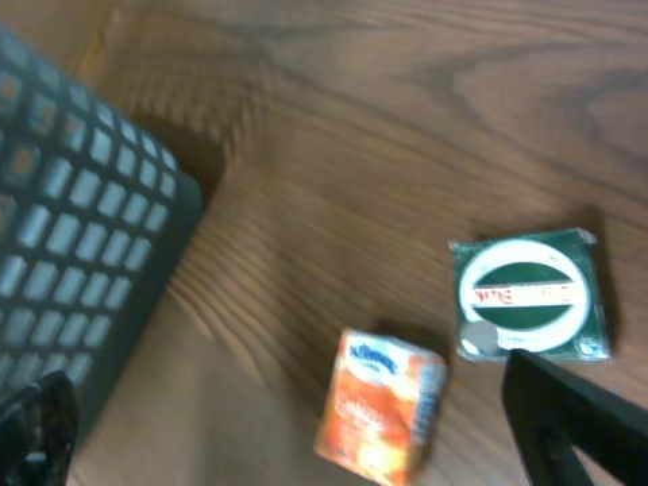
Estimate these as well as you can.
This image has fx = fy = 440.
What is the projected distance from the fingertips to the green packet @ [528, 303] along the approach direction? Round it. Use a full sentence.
Along where the gripper points, the separation between its tips and the green packet @ [528, 303] is 0.11 m.
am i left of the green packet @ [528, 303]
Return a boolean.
true
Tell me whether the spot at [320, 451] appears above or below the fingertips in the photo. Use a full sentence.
In the photo, the spot at [320, 451] is below the fingertips.
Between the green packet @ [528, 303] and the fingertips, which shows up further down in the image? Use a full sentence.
The fingertips are further down in the image.
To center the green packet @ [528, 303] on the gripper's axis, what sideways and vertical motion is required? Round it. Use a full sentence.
Aligning the claw with the green packet @ [528, 303] in the gripper frame takes 0.12 m right and 0.05 m down.
